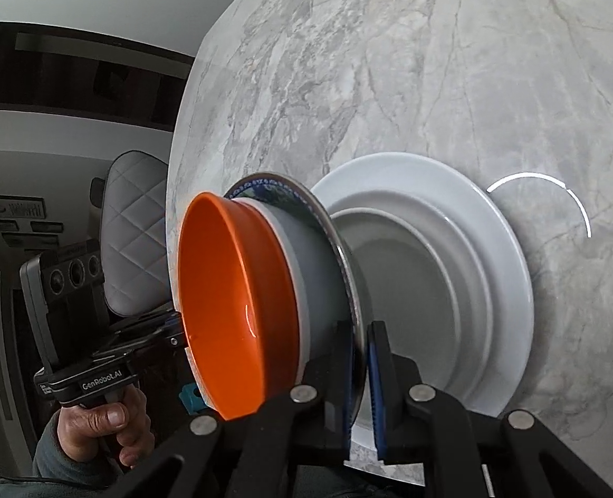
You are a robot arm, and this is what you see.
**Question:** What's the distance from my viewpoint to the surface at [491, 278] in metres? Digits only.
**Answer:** 0.156

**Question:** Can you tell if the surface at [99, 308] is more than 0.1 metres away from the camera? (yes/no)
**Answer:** yes

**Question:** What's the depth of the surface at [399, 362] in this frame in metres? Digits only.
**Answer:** 0.093

